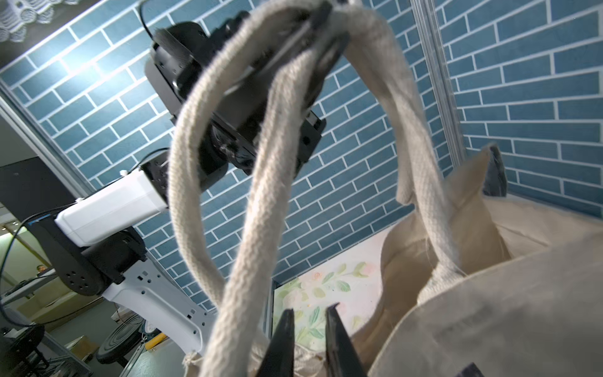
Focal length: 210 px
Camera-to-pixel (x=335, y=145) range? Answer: Its depth is about 65.1 centimetres.
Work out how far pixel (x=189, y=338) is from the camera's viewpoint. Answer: Looks like 36.6 centimetres.
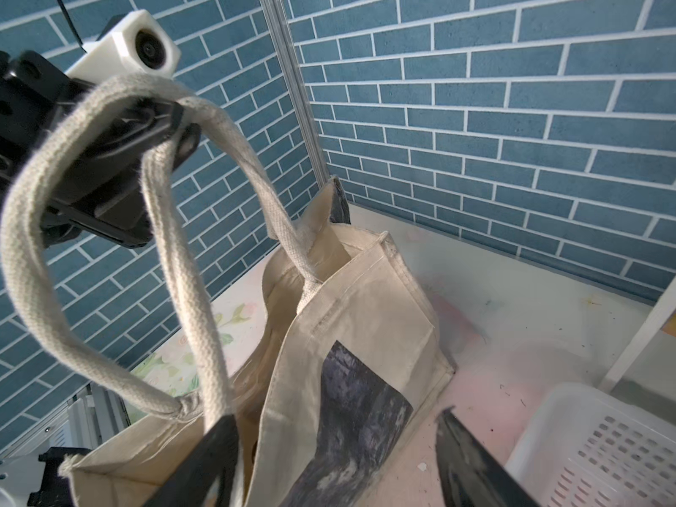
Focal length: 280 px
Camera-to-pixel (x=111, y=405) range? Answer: Its depth is about 56.8 centimetres.
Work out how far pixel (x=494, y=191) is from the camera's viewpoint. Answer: Looks like 56.1 centimetres.
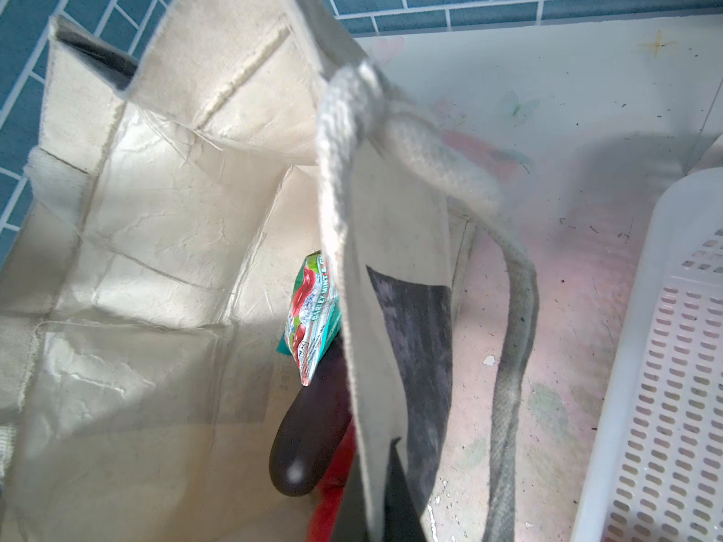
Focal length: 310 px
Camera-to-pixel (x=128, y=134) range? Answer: Its depth is about 19.1 centimetres.
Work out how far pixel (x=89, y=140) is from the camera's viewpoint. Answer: Looks like 18.5 centimetres.
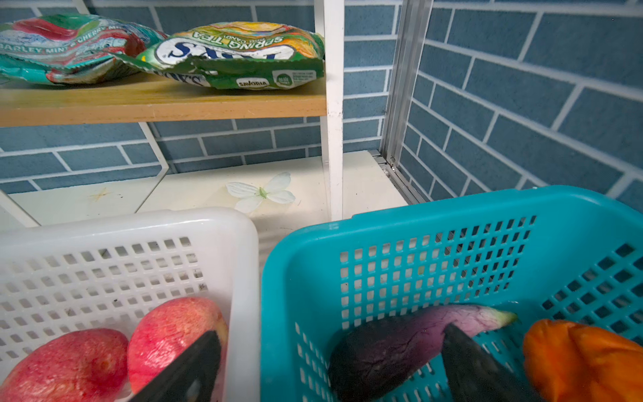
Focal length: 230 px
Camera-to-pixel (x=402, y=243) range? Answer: Its depth is about 17.2 centimetres.
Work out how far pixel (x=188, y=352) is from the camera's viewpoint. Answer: Looks like 8.1 centimetres.
